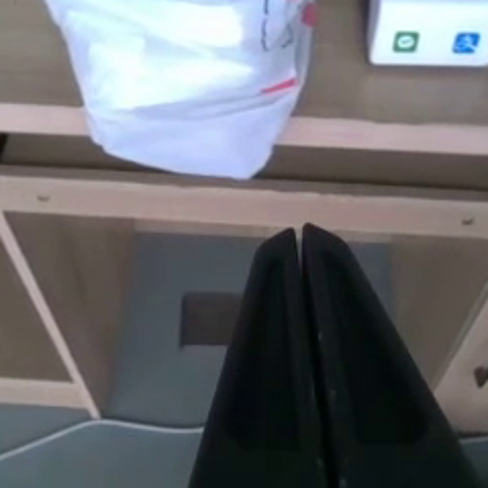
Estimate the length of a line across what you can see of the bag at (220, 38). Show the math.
True size ~ 16.6 cm
Edge pixels: (66, 38), (309, 38)
Apparent size = 309 - 66 = 243 px
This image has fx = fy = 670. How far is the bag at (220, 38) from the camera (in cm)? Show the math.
Depth = focal length * true size / apparent size = 670 * 16.6 / 243 = 45.8 cm
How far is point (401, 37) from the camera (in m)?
0.509
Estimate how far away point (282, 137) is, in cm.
51.3
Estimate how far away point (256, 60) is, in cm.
42.9
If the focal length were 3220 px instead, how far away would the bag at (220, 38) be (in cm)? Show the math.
Depth = focal length * true size / apparent size = 3220 * 16.6 / 243 = 220.0 cm
